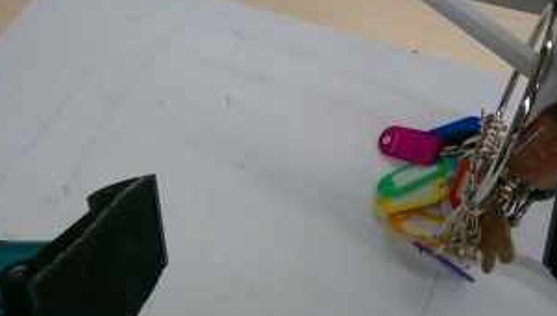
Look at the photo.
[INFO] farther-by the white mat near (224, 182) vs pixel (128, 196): 8.4 inches
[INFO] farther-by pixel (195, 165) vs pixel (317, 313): 2.7 inches
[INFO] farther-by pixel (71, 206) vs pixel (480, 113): 2.0 inches
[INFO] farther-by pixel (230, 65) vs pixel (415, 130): 3.3 inches
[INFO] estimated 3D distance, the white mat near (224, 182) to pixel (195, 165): 1.1 inches
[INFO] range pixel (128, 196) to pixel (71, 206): 10.7 inches
